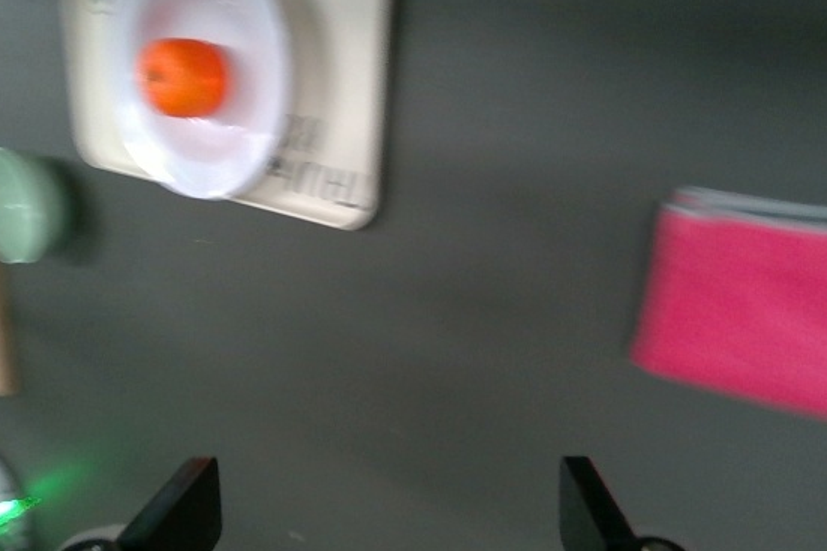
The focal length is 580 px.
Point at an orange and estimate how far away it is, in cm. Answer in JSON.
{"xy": [180, 71], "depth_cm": 47.6}
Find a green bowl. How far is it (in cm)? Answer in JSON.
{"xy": [14, 195], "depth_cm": 70.4}
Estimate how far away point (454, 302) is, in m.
0.465
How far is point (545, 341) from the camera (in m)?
0.434
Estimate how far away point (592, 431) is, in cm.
43.4
